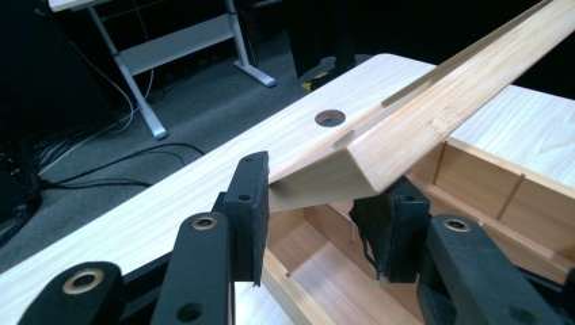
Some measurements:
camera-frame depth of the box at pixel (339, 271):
1 foot
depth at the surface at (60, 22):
5 feet
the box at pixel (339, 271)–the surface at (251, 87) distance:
6 feet
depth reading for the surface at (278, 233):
1 foot
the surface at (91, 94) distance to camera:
5 feet
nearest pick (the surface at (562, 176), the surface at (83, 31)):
the surface at (562, 176)
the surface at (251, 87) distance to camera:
7 feet
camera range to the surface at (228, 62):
8 feet
